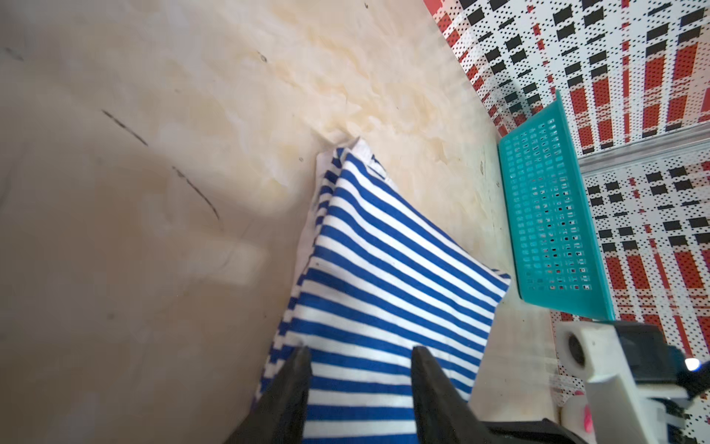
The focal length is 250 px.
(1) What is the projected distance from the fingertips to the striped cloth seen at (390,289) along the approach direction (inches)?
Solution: 2.0 inches ahead.
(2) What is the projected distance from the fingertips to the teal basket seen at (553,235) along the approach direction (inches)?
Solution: 10.3 inches ahead.
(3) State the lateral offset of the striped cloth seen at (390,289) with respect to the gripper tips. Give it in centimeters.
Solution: Best guess: 2.0 centimeters to the right.
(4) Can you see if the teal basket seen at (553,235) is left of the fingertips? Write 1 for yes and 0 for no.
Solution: 0
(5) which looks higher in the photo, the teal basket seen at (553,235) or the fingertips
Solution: In the photo, the teal basket seen at (553,235) appears higher than the fingertips.
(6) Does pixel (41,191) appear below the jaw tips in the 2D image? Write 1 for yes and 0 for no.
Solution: 0.
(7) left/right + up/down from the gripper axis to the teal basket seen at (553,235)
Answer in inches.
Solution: Move 11.6 inches to the right and 3.9 inches down.
